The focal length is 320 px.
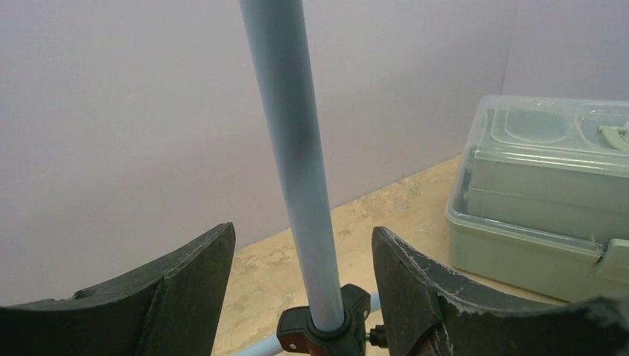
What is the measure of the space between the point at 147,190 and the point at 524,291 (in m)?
0.56

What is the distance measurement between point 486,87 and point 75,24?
728 mm

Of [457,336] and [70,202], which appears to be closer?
[457,336]

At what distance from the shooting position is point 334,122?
22.12 inches

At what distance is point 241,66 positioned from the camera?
45.2cm

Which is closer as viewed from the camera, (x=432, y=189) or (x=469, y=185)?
(x=469, y=185)

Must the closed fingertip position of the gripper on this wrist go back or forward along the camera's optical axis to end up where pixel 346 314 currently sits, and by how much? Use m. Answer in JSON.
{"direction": "forward", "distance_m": 0.041}

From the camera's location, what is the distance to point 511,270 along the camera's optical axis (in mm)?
425

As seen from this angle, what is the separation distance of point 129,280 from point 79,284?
0.53 m

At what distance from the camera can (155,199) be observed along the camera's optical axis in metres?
0.48

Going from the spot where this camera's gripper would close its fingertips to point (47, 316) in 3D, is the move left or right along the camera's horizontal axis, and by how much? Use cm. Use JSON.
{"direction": "left", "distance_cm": 3.1}

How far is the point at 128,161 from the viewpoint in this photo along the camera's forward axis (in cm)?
44.0

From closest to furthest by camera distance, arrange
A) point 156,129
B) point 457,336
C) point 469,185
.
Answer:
point 457,336, point 469,185, point 156,129

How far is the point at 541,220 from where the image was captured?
1.242 ft

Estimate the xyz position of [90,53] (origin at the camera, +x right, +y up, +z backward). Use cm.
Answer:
(-26.6, 14.6, -36.9)

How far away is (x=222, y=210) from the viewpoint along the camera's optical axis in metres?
0.54

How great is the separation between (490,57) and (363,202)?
402mm

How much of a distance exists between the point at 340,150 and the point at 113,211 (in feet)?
1.24

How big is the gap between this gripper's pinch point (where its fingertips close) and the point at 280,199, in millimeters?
439

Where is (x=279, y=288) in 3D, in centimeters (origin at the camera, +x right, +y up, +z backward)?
(-6.2, -17.1, -50.3)

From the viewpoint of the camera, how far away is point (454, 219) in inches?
16.54

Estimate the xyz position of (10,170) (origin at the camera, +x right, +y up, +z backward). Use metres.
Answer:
(-0.372, 0.011, -0.383)

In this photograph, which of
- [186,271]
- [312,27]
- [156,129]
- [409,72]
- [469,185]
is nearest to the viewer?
[186,271]

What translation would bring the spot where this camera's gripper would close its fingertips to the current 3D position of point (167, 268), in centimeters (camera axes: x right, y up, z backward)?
(-3.6, -0.1, 5.7)

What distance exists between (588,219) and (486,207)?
102 millimetres

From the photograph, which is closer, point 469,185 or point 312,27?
point 469,185

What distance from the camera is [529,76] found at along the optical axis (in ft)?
2.16
